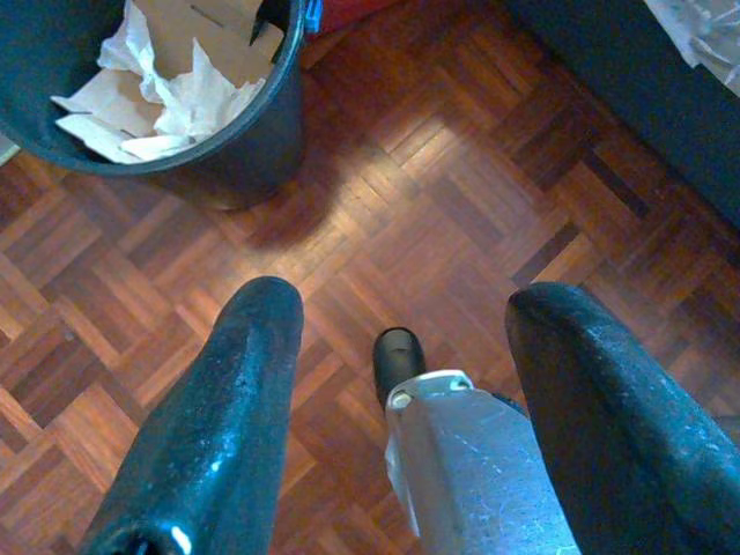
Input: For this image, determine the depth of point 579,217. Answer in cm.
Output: That's 65.8 centimeters.
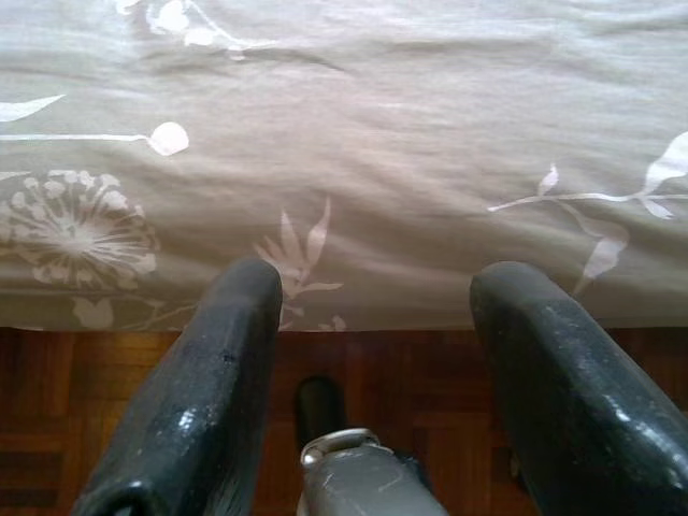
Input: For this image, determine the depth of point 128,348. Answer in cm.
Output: That's 66.8 centimeters.
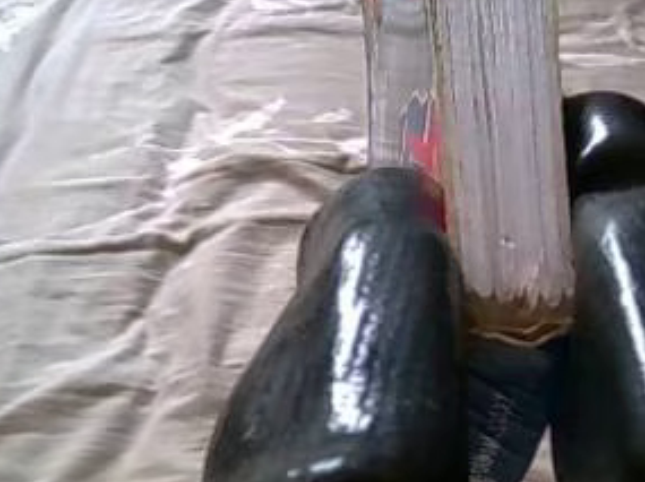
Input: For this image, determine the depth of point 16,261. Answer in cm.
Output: That's 66.3 centimeters.
